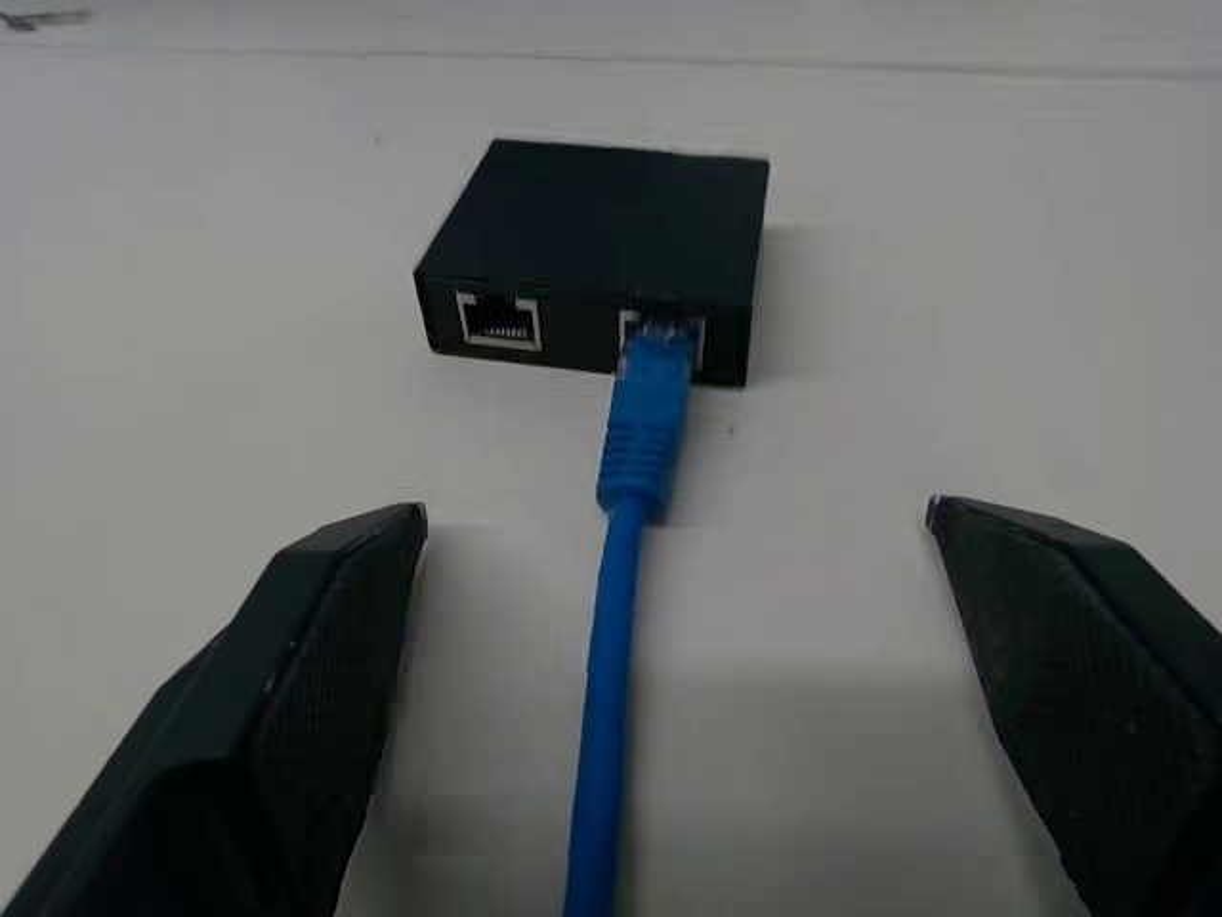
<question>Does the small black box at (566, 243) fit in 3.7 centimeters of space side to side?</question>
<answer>No.</answer>
